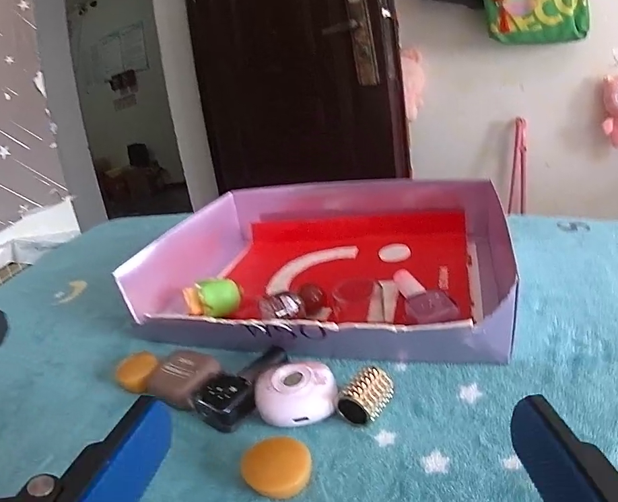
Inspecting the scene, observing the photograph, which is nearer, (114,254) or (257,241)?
(257,241)

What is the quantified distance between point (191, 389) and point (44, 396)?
0.523ft

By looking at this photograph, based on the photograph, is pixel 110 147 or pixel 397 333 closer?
pixel 397 333

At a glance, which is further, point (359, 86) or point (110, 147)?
point (110, 147)

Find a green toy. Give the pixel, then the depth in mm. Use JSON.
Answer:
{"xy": [216, 295], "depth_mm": 339}

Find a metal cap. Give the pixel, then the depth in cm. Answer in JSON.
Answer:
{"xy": [282, 305], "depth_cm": 31.6}

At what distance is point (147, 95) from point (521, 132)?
13.118 feet

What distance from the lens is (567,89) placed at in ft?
3.421

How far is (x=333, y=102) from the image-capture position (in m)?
1.100

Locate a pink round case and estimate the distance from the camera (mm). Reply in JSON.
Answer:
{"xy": [297, 393], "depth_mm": 230}

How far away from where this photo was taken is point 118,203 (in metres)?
4.289

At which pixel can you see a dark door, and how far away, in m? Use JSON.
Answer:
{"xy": [285, 9], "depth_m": 1.060}

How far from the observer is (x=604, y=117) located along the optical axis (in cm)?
102.0

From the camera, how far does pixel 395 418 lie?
227 millimetres

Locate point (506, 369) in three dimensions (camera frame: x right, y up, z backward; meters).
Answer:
(0.130, -0.078, -0.242)

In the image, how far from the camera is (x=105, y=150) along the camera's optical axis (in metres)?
4.547

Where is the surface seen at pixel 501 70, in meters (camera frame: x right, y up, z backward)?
(0.589, 0.581, -1.108)

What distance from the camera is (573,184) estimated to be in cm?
115.3

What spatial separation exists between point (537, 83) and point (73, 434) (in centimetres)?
138.4

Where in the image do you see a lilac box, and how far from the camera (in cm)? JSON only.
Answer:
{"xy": [178, 255], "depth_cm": 40.7}

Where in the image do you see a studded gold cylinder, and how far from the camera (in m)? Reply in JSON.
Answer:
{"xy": [367, 394], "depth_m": 0.222}

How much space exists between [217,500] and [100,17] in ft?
17.173

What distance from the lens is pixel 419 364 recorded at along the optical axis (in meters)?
0.265
